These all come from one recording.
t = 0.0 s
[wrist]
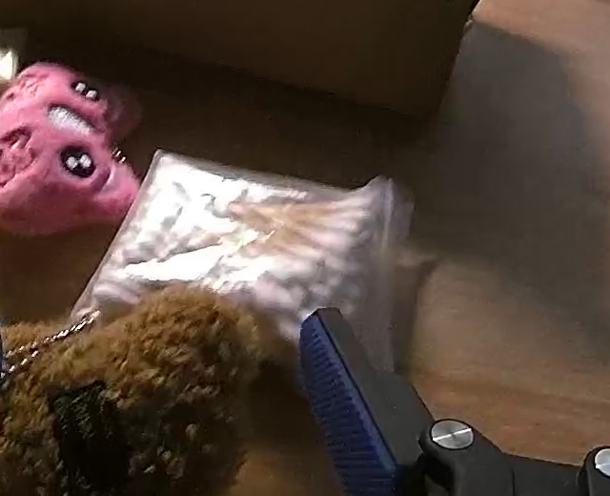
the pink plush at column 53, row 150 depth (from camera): 172 mm
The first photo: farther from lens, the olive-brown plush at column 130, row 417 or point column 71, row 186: Point column 71, row 186
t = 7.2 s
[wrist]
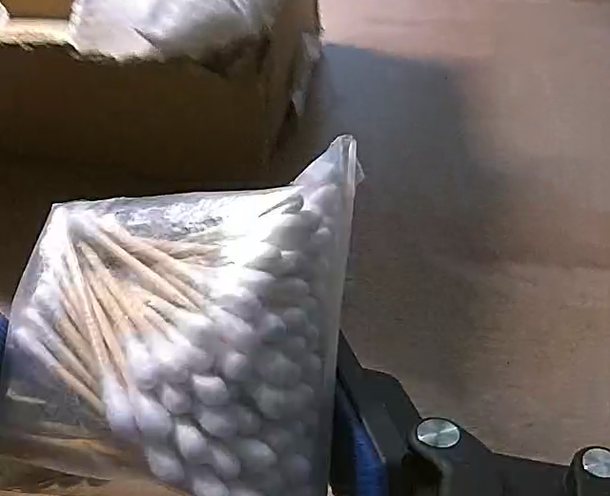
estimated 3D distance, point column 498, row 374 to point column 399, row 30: 186 mm
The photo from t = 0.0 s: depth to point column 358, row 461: 91 mm
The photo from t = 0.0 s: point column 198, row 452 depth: 118 mm
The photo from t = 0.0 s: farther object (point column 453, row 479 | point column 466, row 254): Point column 466, row 254
